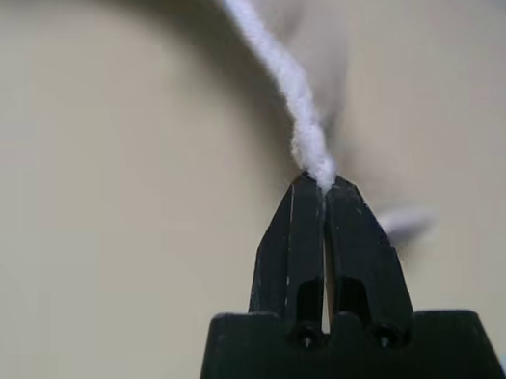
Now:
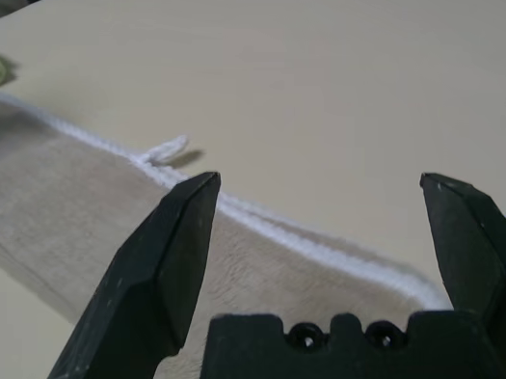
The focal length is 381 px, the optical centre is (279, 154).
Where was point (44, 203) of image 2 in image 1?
out of view
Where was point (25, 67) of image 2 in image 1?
out of view
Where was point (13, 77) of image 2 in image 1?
out of view
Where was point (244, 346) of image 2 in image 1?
on the gripper
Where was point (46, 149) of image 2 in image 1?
out of view
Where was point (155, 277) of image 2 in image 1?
on the gripper
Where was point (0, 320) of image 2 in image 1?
out of view
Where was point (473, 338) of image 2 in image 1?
on the gripper
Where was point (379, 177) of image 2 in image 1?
hidden
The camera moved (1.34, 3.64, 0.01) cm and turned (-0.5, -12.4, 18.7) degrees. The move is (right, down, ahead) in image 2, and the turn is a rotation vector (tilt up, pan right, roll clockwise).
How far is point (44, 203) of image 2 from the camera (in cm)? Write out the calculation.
In image 1: out of view, so can't triangulate
Depth by eye ~ 28.7 cm
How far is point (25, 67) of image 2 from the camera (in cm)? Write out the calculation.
In image 1: out of view, so can't triangulate
Depth by eye ~ 48.6 cm
